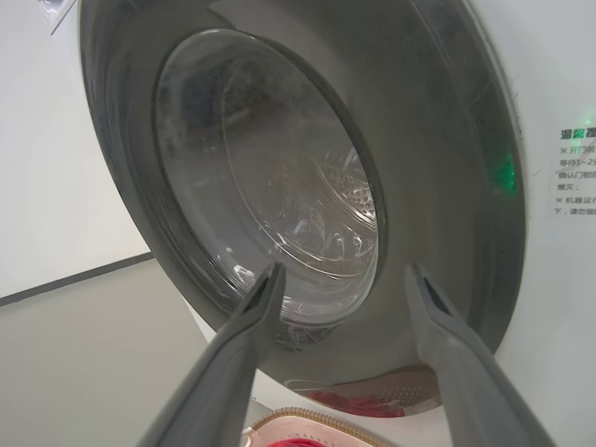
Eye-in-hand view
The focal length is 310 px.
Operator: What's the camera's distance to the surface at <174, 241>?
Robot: 44.1 cm
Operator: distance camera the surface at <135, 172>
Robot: 40.5 cm
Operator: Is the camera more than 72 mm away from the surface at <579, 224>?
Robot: yes
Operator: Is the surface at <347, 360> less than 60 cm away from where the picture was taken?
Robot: yes
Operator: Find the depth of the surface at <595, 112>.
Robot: 13.1 cm
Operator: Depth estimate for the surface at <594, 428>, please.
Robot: 19.2 cm
